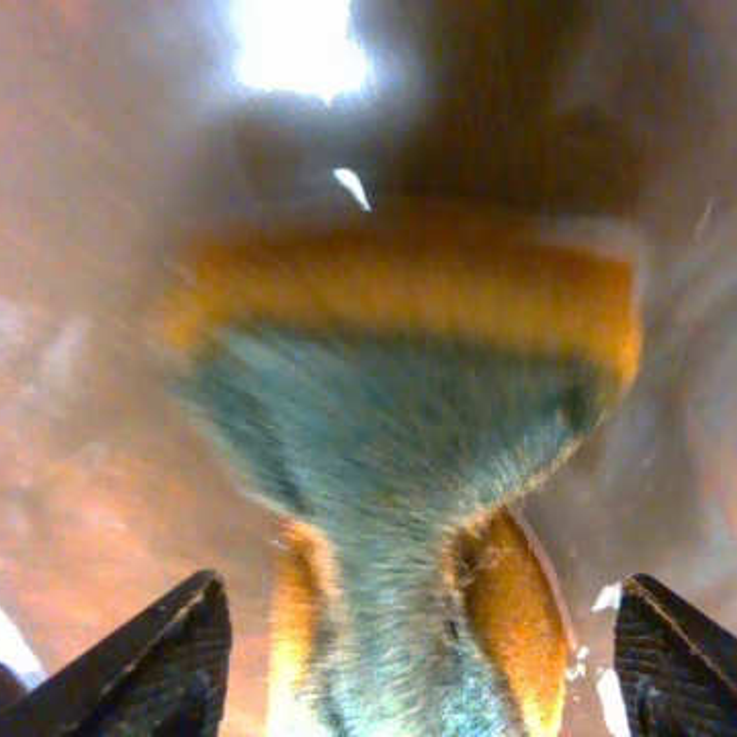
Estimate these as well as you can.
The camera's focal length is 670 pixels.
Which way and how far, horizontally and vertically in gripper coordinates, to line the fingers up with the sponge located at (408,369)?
Left by 1 millimetre and up by 35 millimetres
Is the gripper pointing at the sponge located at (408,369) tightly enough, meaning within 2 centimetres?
No
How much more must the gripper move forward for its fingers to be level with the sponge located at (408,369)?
5 millimetres
